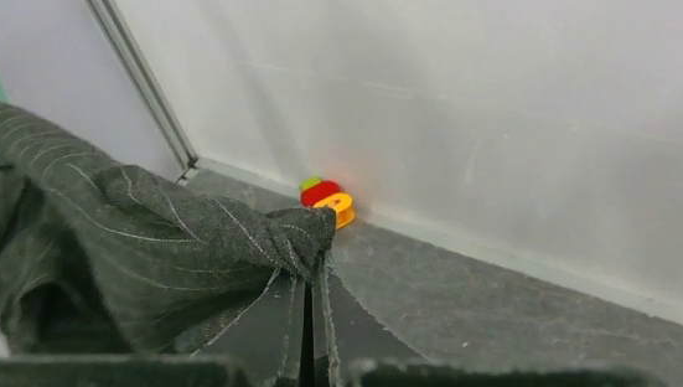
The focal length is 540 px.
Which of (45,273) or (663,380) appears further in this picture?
(663,380)

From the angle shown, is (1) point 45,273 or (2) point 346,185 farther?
(2) point 346,185

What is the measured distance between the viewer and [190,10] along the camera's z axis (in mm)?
722

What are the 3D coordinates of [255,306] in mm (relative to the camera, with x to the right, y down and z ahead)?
(-16, 21, 100)

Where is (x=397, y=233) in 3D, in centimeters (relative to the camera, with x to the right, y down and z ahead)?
(8.0, 5.9, 78.6)

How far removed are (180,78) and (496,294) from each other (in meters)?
0.580

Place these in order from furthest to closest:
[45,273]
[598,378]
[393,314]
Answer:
[393,314] > [45,273] > [598,378]

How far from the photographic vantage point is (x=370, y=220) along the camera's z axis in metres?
0.813

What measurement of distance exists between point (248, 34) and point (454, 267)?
412 millimetres

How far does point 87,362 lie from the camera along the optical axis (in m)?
0.034

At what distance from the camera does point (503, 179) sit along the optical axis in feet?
2.104

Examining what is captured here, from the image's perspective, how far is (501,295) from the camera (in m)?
0.686

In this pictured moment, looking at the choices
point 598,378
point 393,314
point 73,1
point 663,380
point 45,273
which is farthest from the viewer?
point 73,1

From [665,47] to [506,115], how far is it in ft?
0.530

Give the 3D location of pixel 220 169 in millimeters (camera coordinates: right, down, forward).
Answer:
(-222, -44, 969)

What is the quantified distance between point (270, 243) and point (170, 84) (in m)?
0.821

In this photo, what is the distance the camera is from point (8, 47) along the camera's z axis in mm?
706

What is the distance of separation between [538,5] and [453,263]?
36.5 centimetres

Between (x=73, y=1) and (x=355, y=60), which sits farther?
(x=73, y=1)

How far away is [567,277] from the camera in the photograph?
68.5 cm

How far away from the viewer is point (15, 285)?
9.70 inches

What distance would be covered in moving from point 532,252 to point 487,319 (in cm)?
10.9

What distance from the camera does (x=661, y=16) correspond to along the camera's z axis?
43.1 centimetres
